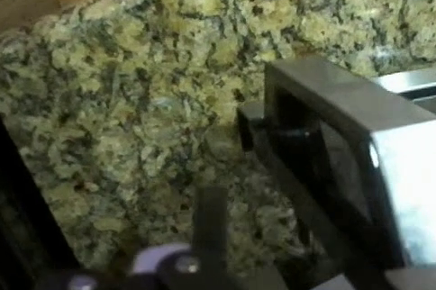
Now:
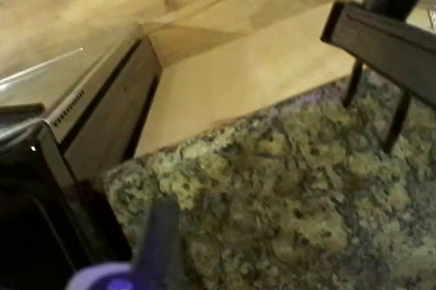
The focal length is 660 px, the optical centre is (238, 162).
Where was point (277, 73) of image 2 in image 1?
out of view
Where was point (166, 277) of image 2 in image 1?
on the gripper
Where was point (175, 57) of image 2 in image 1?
out of view
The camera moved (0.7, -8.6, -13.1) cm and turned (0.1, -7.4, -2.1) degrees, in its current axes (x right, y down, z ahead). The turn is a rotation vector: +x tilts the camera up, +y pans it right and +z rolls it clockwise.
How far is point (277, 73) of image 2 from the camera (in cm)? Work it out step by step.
Same point in image 1: out of view, so can't triangulate
Estimated depth: about 78.1 cm
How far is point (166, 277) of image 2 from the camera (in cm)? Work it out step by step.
Same point in image 1: it moves with the camera, so can't triangulate
Estimated depth: about 12.7 cm
